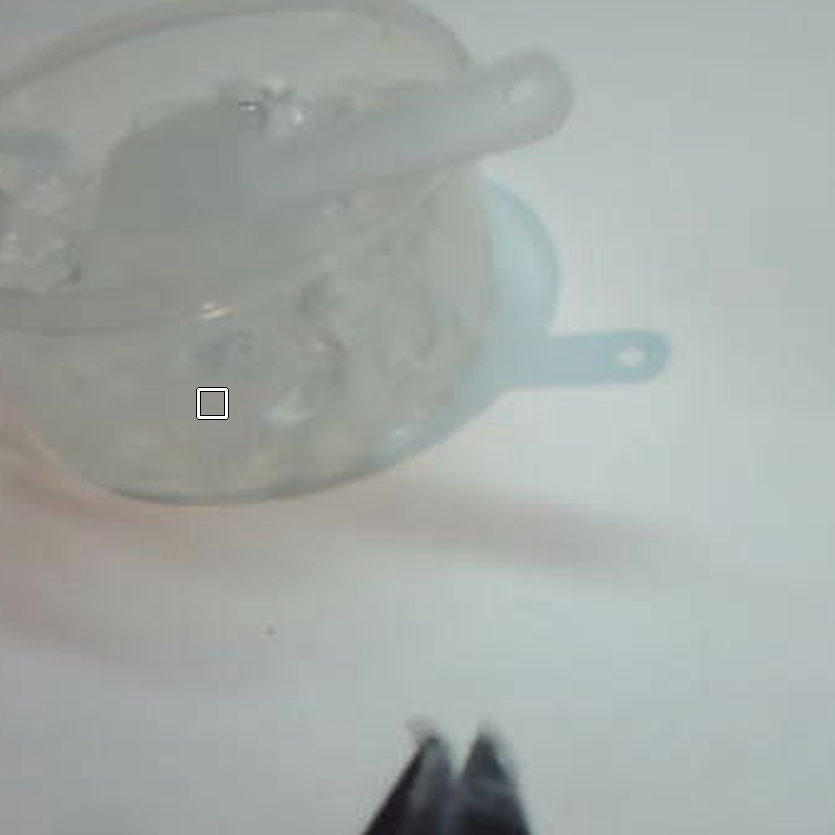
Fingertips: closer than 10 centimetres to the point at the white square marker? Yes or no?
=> No.
